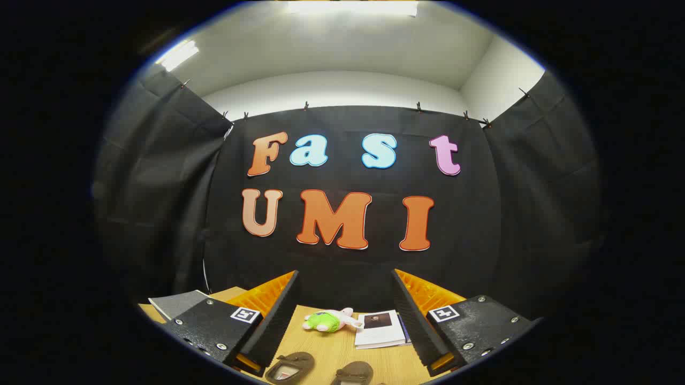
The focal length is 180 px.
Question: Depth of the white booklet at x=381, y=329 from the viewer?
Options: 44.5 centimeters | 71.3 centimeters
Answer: 44.5 centimeters

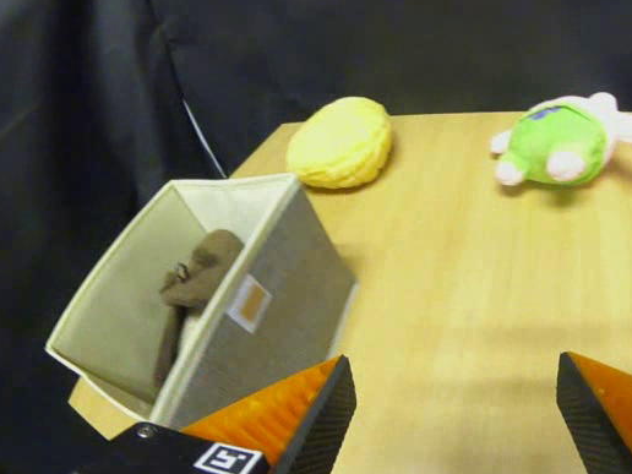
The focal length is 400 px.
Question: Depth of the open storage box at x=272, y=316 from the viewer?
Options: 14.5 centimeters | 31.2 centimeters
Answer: 31.2 centimeters

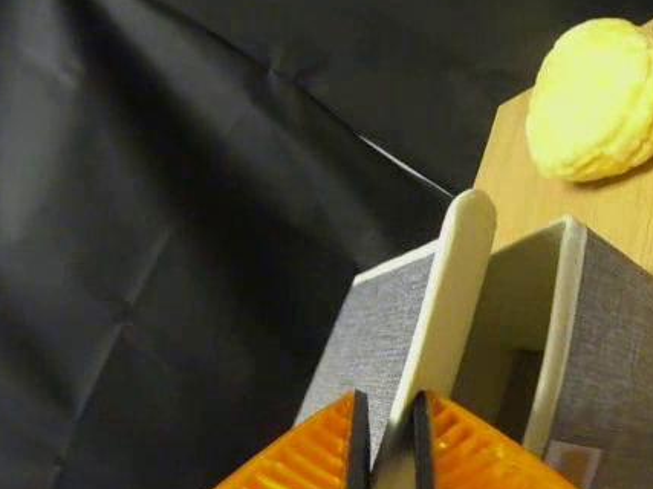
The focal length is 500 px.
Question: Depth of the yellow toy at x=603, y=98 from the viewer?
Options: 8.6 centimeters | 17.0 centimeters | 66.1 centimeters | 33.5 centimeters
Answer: 33.5 centimeters

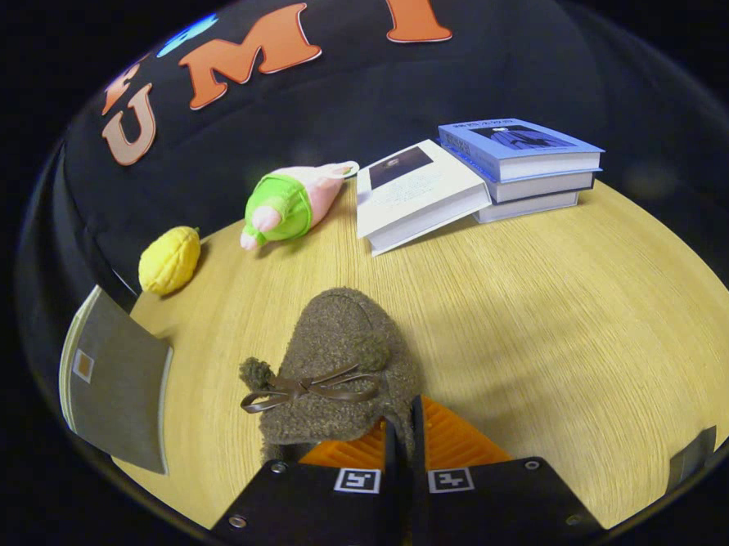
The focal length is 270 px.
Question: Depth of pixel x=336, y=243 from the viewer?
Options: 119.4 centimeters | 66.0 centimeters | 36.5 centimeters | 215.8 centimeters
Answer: 36.5 centimeters

